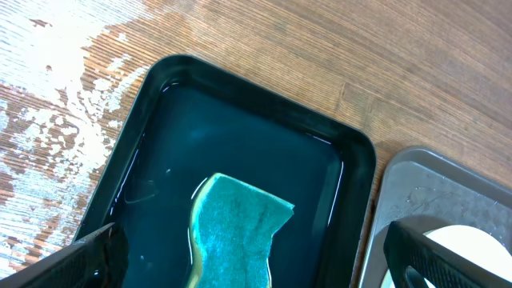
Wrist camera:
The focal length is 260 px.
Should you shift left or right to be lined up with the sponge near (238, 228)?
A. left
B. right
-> A
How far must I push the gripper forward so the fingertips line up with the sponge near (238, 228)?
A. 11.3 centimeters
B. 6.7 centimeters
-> B
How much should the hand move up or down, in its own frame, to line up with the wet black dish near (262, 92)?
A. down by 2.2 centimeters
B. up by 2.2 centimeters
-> B
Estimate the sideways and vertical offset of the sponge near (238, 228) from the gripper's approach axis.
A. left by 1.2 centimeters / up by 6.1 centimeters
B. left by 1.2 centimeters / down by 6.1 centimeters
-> B
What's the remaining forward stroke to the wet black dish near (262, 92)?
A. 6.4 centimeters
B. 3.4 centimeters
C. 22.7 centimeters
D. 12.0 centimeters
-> D
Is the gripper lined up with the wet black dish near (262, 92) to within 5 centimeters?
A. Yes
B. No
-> A
